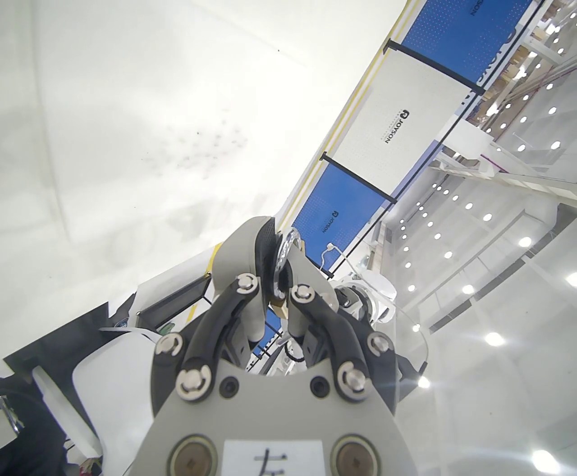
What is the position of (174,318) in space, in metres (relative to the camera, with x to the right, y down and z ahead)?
(-1.155, 0.866, 2.304)

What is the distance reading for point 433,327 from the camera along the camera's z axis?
7.833 meters

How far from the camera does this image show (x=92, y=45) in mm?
111

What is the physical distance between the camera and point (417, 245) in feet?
29.483

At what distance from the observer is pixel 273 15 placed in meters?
0.192

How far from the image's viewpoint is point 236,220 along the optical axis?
474 mm

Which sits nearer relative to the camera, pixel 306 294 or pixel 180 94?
pixel 306 294

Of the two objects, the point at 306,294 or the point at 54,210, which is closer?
the point at 306,294

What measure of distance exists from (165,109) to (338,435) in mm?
229

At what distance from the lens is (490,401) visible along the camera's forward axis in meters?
5.364

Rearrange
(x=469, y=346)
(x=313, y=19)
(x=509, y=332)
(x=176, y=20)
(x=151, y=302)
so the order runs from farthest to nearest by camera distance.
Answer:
(x=469, y=346) > (x=509, y=332) > (x=151, y=302) > (x=313, y=19) > (x=176, y=20)

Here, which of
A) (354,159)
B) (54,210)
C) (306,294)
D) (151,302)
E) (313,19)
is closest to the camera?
(306,294)

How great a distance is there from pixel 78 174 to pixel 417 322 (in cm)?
1013.8

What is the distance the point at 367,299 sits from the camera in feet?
1.179

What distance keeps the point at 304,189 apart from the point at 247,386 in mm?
3258

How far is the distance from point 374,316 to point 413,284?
10.015m

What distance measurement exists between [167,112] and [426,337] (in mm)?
10073

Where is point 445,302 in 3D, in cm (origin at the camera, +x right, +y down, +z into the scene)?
(610.1, 239.2, 774.3)

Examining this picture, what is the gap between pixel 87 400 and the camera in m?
0.349

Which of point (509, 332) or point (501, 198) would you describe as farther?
point (501, 198)

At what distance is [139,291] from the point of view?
153.0 centimetres

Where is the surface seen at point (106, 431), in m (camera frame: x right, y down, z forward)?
(-0.299, 0.331, 0.334)

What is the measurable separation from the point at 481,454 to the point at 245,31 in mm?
9182
